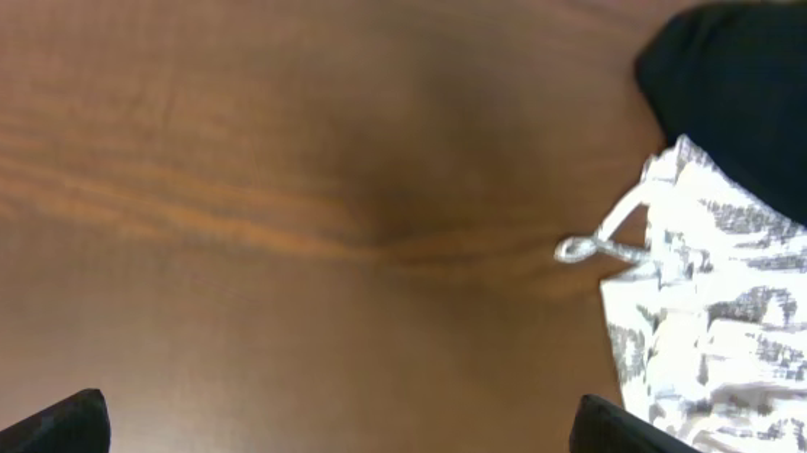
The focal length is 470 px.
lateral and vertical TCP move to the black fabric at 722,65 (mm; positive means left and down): (-291, -57)
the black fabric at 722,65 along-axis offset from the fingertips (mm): 316
